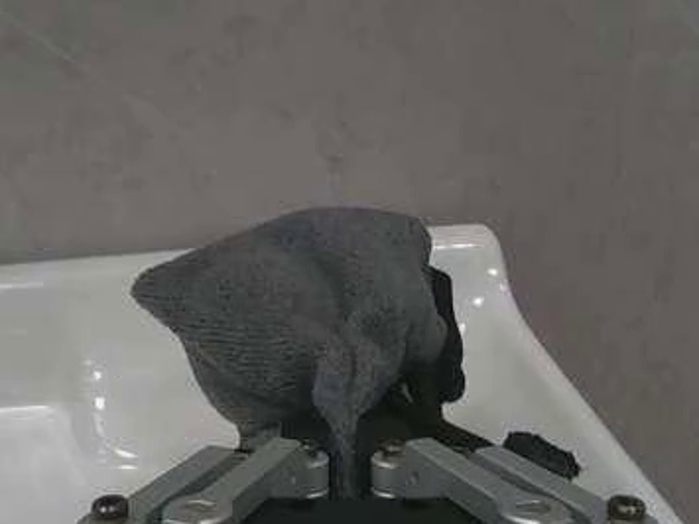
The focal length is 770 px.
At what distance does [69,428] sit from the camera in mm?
367

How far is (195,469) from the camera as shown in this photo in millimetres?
145

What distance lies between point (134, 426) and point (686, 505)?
1.337 feet

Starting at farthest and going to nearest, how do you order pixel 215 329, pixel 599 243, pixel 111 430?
1. pixel 599 243
2. pixel 111 430
3. pixel 215 329

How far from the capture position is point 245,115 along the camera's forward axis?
0.38 metres

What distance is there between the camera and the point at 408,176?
0.41 metres

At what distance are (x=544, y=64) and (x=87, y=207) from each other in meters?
0.24

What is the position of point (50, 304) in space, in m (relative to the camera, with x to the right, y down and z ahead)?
(-0.147, 0.021, 0.368)

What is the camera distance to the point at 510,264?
0.45 meters

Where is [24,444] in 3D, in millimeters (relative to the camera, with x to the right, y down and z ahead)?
(-156, 87, 359)

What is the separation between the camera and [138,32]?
1.140 ft

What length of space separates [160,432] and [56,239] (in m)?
0.11

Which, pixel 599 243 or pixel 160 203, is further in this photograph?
pixel 599 243

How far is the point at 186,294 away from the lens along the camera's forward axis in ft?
0.66

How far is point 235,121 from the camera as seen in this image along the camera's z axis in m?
0.38

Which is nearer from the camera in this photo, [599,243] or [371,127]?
[371,127]

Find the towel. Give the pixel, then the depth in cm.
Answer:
(302, 318), 19.4 cm

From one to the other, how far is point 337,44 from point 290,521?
0.28 meters
